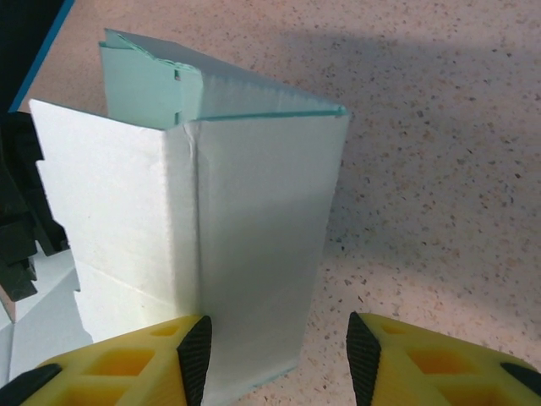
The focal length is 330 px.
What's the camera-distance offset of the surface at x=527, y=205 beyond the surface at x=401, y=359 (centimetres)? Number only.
10.0

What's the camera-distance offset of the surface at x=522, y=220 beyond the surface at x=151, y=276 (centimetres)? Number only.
7.4

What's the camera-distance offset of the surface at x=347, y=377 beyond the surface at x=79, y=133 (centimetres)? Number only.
10.0

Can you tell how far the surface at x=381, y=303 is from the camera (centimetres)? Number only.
18.7

